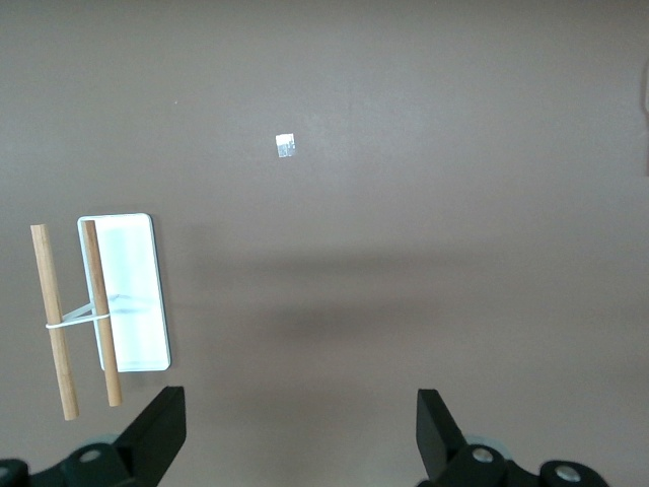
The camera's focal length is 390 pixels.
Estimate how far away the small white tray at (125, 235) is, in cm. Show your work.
Physical span ≈ 23.9 cm
Edges: (114, 215), (135, 370)
Span in pixels = √((135 - 114)² + (370 - 215)²) = 156 px
Depth = focal length · physical span / span in pixels = 390 · 23.9 / 156 = 59.8 cm
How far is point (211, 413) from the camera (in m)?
0.616
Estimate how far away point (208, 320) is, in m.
0.591
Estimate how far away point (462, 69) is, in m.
0.522
